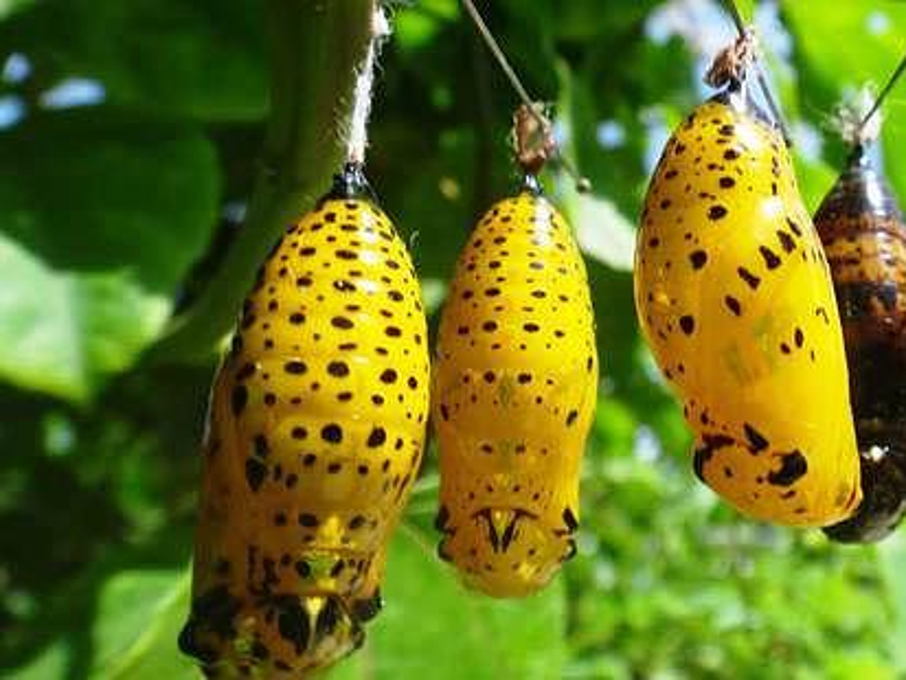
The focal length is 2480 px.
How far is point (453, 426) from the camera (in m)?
0.136
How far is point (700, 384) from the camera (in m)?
0.136
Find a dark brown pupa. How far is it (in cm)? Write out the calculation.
Position in the image: (880, 341)
Endpoints: (863, 139), (893, 525)
Apparent span = √((893 - 863)² + (525 - 139)²) = 387 px
Actual span ≈ 2.3 cm
Depth = focal length × actual span / apparent span = 2480 × 2.3 / 387 = 14.7 cm
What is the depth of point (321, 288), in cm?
12.7
